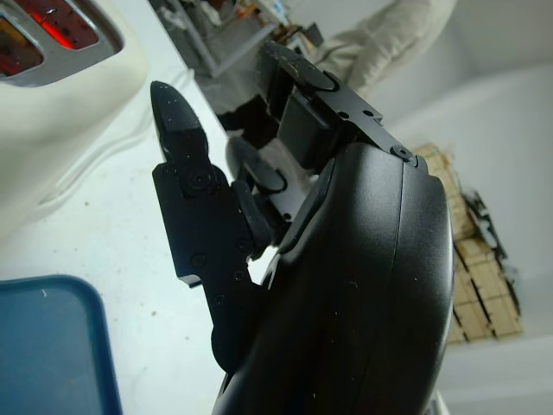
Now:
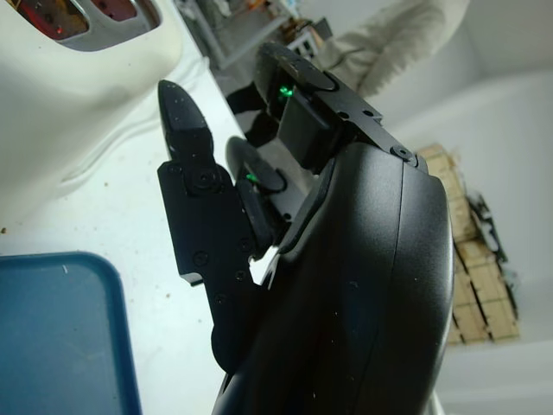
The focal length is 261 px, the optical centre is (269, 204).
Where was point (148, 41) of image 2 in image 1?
[110, 66]
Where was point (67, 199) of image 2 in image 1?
[46, 221]
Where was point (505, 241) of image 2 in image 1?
[504, 238]
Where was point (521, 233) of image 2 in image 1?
[519, 228]
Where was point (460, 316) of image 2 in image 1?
[462, 315]
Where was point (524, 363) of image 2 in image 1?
[528, 359]
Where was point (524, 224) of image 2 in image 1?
[521, 219]
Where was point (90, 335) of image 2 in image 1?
[71, 360]
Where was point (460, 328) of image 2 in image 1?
[463, 326]
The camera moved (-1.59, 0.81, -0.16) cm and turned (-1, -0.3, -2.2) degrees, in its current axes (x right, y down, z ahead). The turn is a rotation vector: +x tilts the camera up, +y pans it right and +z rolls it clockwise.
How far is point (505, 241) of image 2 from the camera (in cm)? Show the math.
In image 1: (504, 238)
Lens distortion: small
With the camera's turn undone = (504, 238) rotated by (1, 0.3, 2.2) degrees = (505, 243)
Parallax in y = 243 - 241 = 2 px, too small to triangulate
Depth by eye ≈ 277.0 cm
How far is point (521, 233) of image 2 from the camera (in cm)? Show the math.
In image 1: (519, 228)
Lens distortion: small
With the camera's turn undone = (519, 228) rotated by (1, 0.3, 2.2) degrees = (520, 233)
Parallax in x = 520 - 521 = -1 px, too small to triangulate
Depth by eye ≈ 271.0 cm
